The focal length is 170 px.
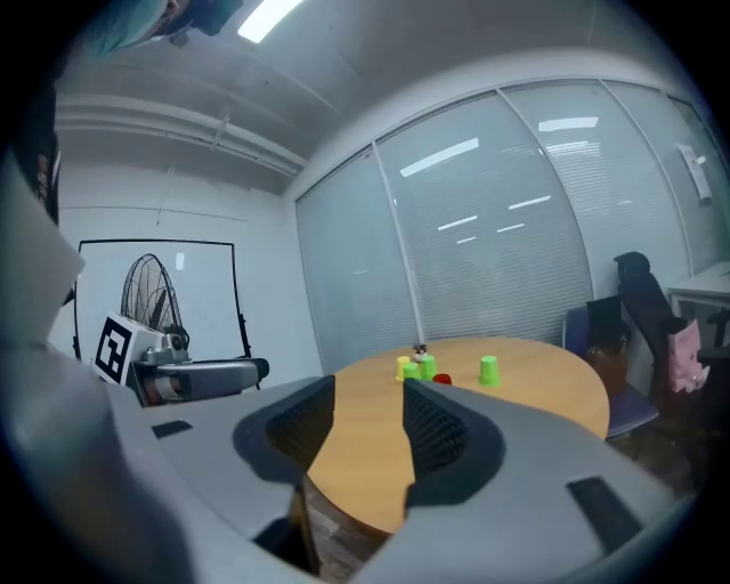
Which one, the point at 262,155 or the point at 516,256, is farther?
the point at 262,155

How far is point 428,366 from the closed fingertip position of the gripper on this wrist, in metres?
0.540

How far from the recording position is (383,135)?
44.90 inches

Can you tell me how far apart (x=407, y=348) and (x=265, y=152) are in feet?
7.635

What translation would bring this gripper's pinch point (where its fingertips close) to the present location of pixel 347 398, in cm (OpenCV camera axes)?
(-6.0, 31.6, 43.0)

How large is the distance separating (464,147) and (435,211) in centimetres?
51.1

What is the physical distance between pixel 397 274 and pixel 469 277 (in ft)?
1.541

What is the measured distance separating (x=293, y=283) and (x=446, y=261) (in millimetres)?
1475

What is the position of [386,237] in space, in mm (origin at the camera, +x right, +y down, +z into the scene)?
(140, -395, 1218)

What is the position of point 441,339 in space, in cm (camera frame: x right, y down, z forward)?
(47.7, 30.2, 102.3)

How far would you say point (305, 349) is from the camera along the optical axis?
1.669 meters

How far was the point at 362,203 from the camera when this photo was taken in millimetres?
1315

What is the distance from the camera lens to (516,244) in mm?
767

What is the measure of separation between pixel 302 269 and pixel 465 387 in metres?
1.707

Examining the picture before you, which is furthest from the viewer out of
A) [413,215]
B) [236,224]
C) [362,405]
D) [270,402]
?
[236,224]

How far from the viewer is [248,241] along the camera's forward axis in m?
1.529

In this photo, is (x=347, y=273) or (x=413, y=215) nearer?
(x=413, y=215)

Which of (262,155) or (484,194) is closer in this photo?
(484,194)

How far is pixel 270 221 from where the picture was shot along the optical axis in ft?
5.802

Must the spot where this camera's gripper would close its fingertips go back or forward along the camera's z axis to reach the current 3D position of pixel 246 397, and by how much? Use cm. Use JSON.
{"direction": "back", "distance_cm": 3.9}

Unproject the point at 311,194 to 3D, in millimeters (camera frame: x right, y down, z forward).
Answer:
(-585, -1042, 1649)

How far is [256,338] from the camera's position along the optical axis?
136.2cm

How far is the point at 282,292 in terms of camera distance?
5.440 feet

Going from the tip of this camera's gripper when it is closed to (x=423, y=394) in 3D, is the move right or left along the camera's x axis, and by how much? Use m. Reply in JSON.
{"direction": "right", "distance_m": 0.040}

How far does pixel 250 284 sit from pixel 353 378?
135.6 cm

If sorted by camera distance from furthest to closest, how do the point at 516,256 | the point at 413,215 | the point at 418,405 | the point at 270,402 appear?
the point at 413,215 > the point at 516,256 > the point at 418,405 > the point at 270,402

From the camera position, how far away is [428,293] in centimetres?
107.9
